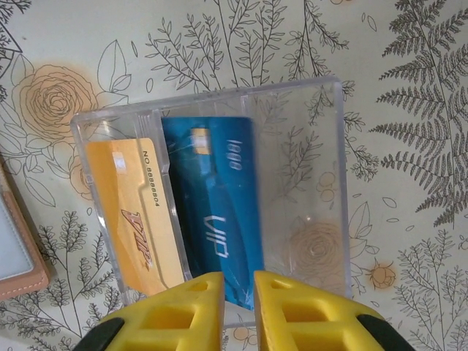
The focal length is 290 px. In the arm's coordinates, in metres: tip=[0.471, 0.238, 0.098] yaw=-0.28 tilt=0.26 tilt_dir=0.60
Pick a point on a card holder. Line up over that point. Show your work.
Card holder: at (23, 270)
Where the gripper would land: (226, 239)
Error right in the picture ≈ -0.107 m
Error up in the picture ≈ -0.029 m
Picture right, in the arm's axes = (cos(yaw), sin(yaw)) = (cos(-0.28), sin(-0.28)) = (0.961, -0.276)
Picture up, in the arm's axes = (-sin(yaw), cos(yaw)) = (0.276, 0.961)
Move = error right × picture right + error up × picture up = -0.107 × (0.961, -0.276) + (-0.029) × (0.276, 0.961) = (-0.111, 0.002) m
New position = tip + move = (0.471, 0.238) + (-0.111, 0.002) = (0.360, 0.240) m
Distance to move = √((-0.111)² + 0.002²) = 0.111 m
Lined up before the move (within 0.02 m)? 0.111 ≥ 0.02, so no
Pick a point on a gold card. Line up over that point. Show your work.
Gold card: at (124, 166)
Where the gripper would land: (226, 239)
Error right in the picture ≈ -0.042 m
Error up in the picture ≈ 0.032 m
Picture right, in the arm's axes = (cos(yaw), sin(yaw)) = (cos(-0.28), sin(-0.28)) = (0.961, -0.276)
Picture up, in the arm's axes = (-sin(yaw), cos(yaw)) = (0.276, 0.961)
Move = error right × picture right + error up × picture up = -0.042 × (0.961, -0.276) + 0.032 × (0.276, 0.961) = (-0.032, 0.042) m
New position = tip + move = (0.471, 0.238) + (-0.032, 0.042) = (0.439, 0.280) m
Distance to move = √((-0.032)² + 0.042²) = 0.053 m
Lined up before the move (within 0.02 m)? 0.053 ≥ 0.02, so no
